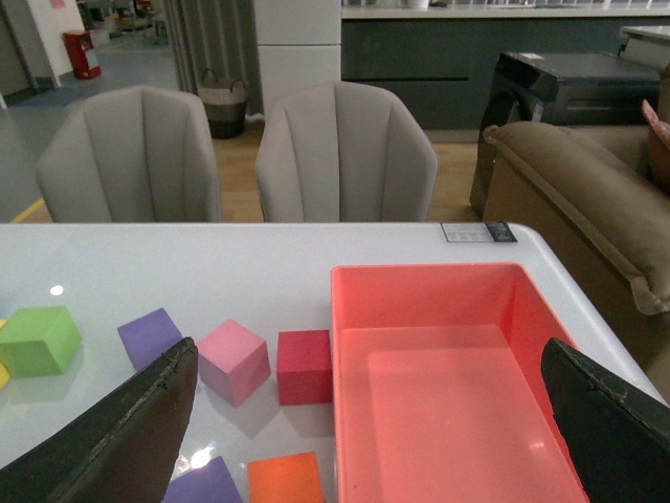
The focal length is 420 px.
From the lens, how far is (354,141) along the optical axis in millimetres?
1023

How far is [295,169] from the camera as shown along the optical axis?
101.2 centimetres

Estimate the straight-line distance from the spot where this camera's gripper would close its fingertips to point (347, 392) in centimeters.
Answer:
42.7

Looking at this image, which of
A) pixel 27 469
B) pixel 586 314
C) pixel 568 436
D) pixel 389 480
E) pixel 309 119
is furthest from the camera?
pixel 309 119

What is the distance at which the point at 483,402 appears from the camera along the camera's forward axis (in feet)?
1.627

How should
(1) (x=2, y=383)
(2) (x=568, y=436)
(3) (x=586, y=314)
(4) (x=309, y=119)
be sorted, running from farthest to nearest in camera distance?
1. (4) (x=309, y=119)
2. (3) (x=586, y=314)
3. (1) (x=2, y=383)
4. (2) (x=568, y=436)

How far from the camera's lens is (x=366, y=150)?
102.8 centimetres

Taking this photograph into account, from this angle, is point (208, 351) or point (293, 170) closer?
point (208, 351)

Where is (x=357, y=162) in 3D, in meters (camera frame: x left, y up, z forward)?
(-0.055, 0.232, 1.036)

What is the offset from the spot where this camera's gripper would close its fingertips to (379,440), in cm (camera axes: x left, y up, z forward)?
(-4.0, -17.8, 35.2)

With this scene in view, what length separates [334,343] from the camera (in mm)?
433

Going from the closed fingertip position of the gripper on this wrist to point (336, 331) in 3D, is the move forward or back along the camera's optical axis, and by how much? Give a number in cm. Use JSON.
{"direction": "forward", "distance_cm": 35.3}

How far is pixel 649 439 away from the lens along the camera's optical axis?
0.069 meters

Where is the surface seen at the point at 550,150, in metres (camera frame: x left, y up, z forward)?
(-0.672, 0.331, 1.296)

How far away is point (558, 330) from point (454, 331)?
0.513 ft

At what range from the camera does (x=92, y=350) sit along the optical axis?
558mm

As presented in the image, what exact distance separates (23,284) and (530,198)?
1393mm

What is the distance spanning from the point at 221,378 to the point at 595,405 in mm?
441

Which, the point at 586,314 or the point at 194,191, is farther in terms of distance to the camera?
the point at 194,191

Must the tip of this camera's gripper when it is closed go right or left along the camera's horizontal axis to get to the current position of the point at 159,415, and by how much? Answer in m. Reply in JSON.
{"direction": "left", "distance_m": 0.042}

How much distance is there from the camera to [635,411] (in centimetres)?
7.3

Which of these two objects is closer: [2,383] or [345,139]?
[2,383]

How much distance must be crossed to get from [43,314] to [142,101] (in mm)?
702

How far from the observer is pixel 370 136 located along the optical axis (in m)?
1.021

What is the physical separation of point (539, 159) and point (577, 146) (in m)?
0.110

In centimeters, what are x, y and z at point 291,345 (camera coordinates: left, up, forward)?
(5.1, -10.3, 48.3)

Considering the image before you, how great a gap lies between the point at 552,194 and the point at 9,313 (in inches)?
51.03
